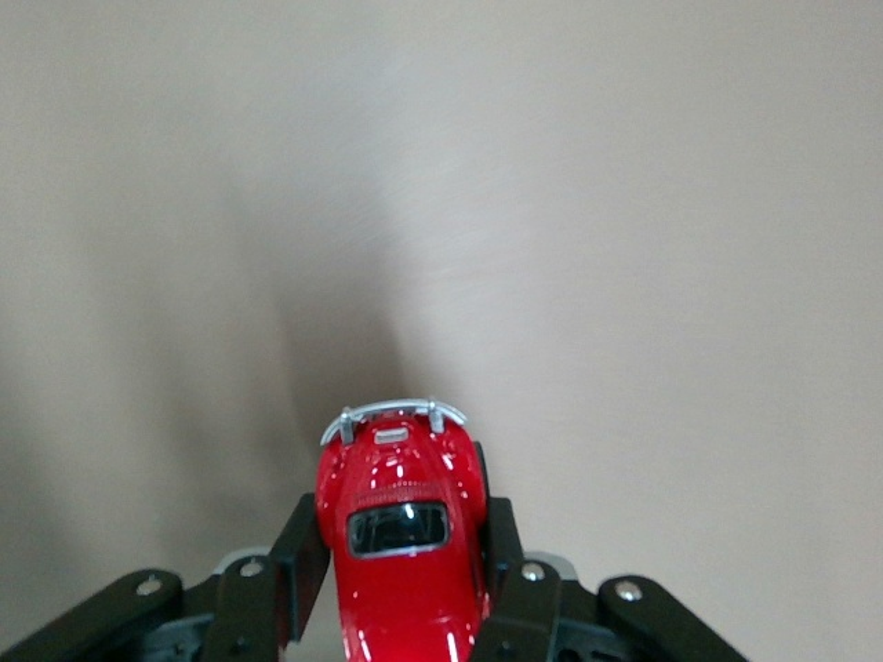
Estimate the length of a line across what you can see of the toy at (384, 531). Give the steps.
Real size ≈ 4.2 cm
Opposite edges: (321, 532), (478, 530)
Size in the image = √((478 - 321)² + (532 - 530)²) = 157 px
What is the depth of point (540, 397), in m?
0.239
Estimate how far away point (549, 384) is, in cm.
23.9
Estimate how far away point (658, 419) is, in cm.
24.8
